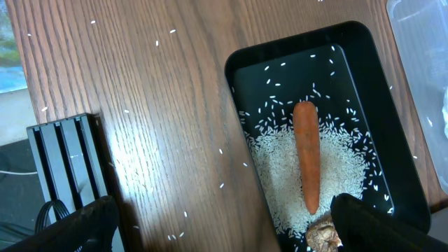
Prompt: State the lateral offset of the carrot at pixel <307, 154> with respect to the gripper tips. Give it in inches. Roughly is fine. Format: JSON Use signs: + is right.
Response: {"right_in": 4}

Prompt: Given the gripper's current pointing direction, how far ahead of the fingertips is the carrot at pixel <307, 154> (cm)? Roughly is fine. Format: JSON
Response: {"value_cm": 15}

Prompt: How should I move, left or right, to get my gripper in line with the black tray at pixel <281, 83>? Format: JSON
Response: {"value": "right"}

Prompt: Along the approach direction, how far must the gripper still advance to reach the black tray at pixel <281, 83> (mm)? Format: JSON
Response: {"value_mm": 211}

